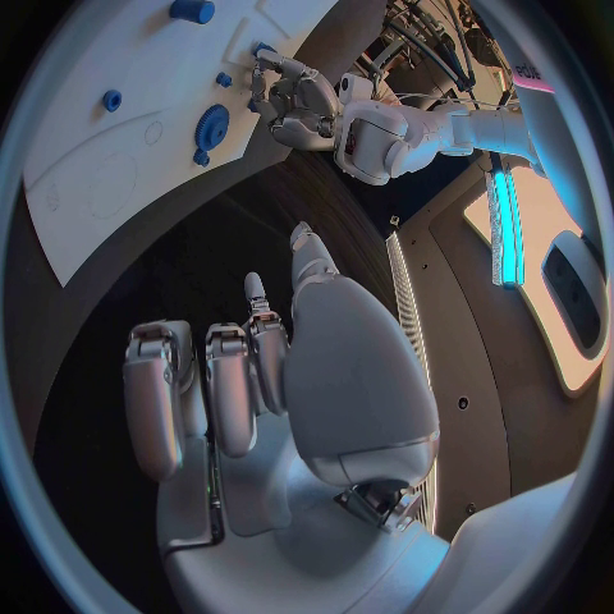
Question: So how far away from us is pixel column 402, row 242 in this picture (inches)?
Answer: Its depth is about 89.0in.

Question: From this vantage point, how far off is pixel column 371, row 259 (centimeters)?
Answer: About 176.3cm.

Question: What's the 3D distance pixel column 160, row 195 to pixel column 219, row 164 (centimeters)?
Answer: Roughly 13.6cm in a straight line.

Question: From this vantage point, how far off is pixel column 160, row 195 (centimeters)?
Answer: About 17.5cm.

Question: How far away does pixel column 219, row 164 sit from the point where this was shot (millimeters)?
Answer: 265mm, roughly.

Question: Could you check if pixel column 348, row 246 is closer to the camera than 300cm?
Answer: Yes

